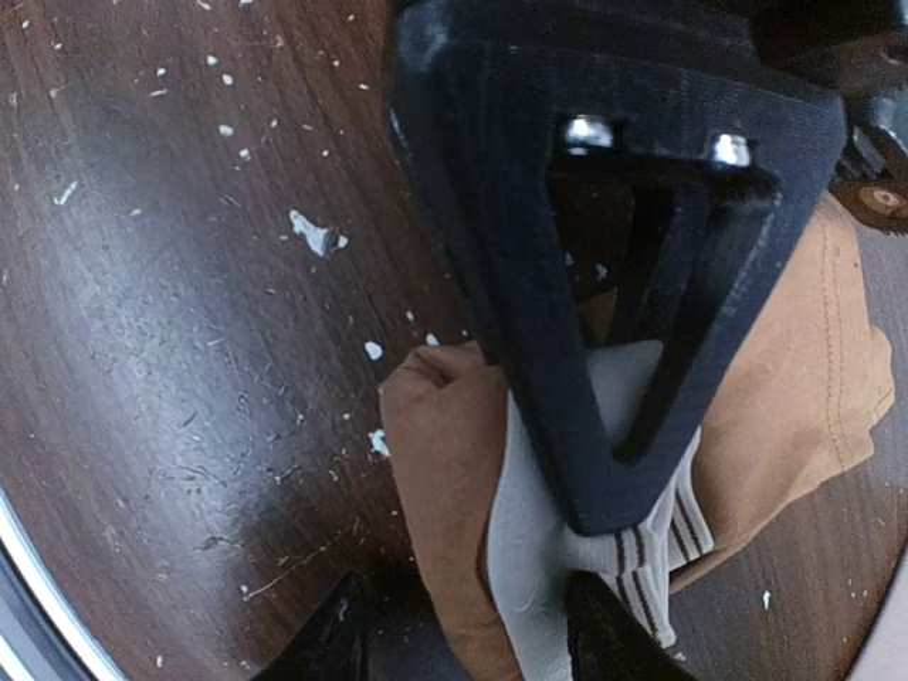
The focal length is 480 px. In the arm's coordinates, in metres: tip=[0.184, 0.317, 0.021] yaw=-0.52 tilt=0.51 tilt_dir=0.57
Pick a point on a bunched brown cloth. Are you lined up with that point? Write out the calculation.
Bunched brown cloth: at (454, 470)
Going straight down, the gripper lands at: (468, 595)
Offset right in the image ~ -0.005 m
Offset up in the image ~ 0.031 m
Image right, in the arm's axes = (cos(yaw), sin(yaw)) = (cos(-0.52), sin(-0.52)) = (0.868, -0.497)
Image up, in the arm's axes = (-sin(yaw), cos(yaw)) = (0.497, 0.868)
Move = offset right * image right + offset up * image up = -0.005 * (0.868, -0.497) + 0.031 * (0.497, 0.868) = (0.011, 0.029) m
Target = tip + move = (0.184, 0.317) + (0.011, 0.029) = (0.195, 0.346) m
Distance to move = sqrt(0.011**2 + 0.029**2) = 0.031 m
Lined up (within 0.02 m)? 0.031 >= 0.02, so no
